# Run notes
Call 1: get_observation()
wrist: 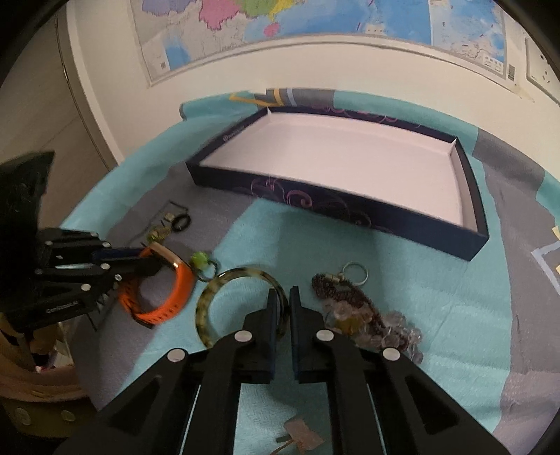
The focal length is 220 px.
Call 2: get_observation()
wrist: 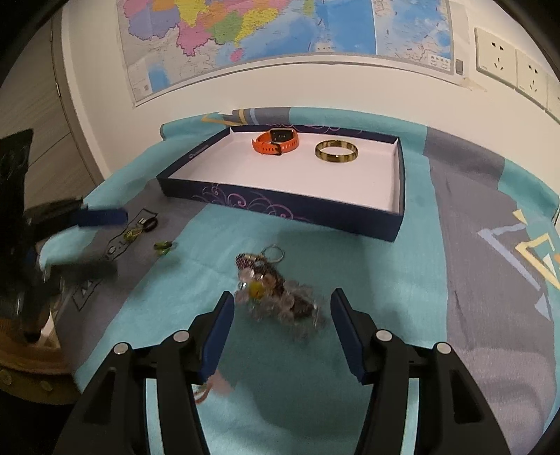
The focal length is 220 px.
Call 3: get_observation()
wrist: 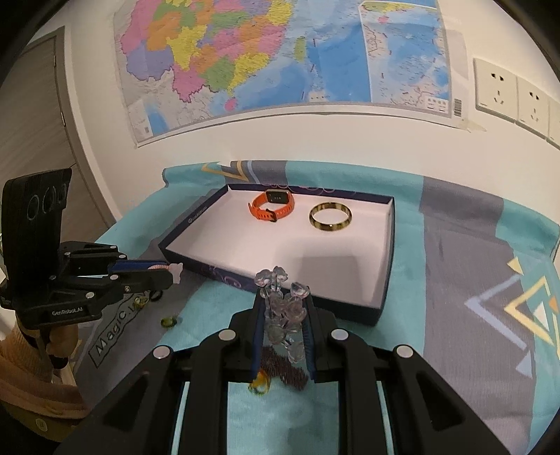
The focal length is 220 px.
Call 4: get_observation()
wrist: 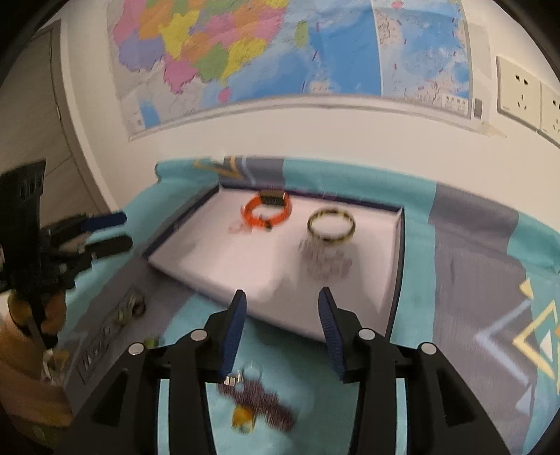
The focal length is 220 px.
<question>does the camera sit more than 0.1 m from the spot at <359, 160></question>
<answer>Yes</answer>
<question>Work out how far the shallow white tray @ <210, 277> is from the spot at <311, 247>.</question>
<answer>0.124 m</answer>
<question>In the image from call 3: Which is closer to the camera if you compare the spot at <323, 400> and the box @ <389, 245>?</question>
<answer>The spot at <323, 400></answer>
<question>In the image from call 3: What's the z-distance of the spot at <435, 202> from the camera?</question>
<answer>0.287 m</answer>
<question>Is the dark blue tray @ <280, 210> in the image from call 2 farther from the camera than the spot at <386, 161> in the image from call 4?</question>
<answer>No</answer>
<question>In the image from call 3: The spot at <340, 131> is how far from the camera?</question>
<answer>0.322 m</answer>
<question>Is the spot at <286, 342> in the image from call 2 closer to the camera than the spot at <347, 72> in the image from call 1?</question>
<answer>Yes</answer>
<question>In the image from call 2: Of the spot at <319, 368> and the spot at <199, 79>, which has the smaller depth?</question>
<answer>The spot at <319, 368></answer>
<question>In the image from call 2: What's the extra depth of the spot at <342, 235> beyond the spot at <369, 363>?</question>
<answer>0.117 m</answer>
